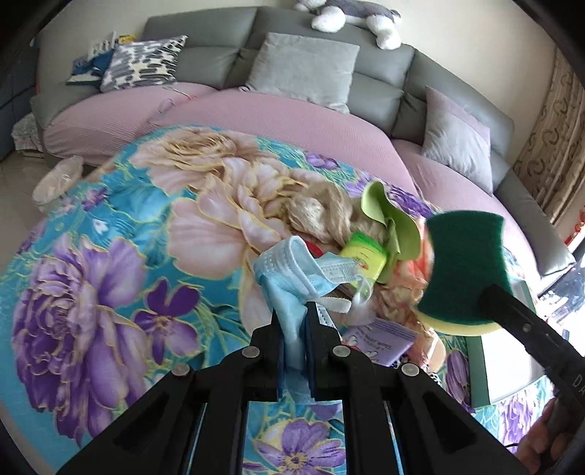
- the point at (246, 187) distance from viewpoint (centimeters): 28.3
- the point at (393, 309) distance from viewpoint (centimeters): 19.7
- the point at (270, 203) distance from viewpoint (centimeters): 27.7
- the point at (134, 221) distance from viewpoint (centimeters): 20.7
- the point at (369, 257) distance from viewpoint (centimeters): 22.4
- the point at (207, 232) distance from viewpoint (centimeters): 22.5
